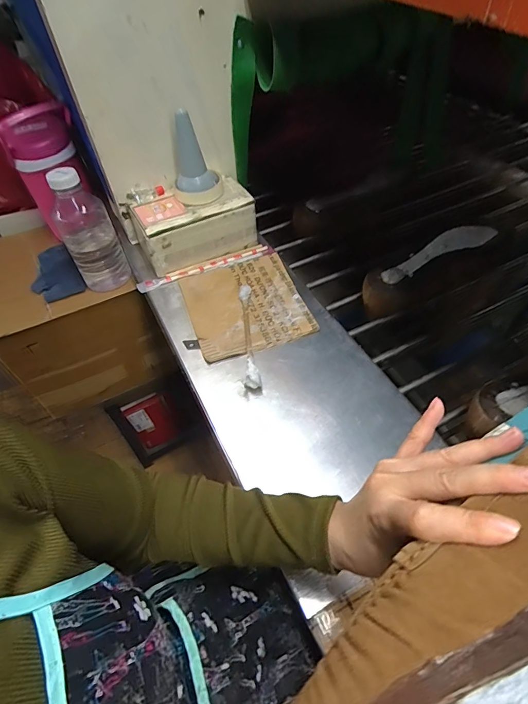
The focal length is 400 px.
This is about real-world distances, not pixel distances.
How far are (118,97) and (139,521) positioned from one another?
1.954 feet

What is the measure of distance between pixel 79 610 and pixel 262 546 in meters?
0.14

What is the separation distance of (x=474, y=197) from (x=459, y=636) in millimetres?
937

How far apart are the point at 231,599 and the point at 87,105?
672mm

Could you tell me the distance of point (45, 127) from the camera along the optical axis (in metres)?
0.73

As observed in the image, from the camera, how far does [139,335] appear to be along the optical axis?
89.1 centimetres

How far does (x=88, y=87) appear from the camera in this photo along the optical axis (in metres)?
0.55

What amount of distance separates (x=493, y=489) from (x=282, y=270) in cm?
51.9

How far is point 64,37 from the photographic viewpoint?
474mm

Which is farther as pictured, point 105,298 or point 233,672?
point 105,298

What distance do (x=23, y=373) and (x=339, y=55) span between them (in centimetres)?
85.1

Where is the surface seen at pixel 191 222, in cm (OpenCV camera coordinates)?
(-11.8, -21.2, 64.6)

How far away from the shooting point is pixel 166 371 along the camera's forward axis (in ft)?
3.37

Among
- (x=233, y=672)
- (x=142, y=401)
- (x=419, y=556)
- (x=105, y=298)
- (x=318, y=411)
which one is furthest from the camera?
(x=142, y=401)

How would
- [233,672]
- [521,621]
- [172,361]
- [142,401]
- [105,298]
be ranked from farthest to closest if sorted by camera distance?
[142,401]
[172,361]
[105,298]
[233,672]
[521,621]

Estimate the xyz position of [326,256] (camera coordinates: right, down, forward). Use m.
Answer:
(0.122, -0.187, 0.776)

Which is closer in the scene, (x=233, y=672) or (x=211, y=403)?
(x=233, y=672)

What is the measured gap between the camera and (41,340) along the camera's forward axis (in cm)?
78.1

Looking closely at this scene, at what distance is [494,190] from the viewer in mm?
895

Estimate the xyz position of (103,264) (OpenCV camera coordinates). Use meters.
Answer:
(-0.311, -0.170, 0.765)

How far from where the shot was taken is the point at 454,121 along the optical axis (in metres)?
1.07

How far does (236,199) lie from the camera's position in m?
0.67

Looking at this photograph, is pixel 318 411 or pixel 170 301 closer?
pixel 318 411
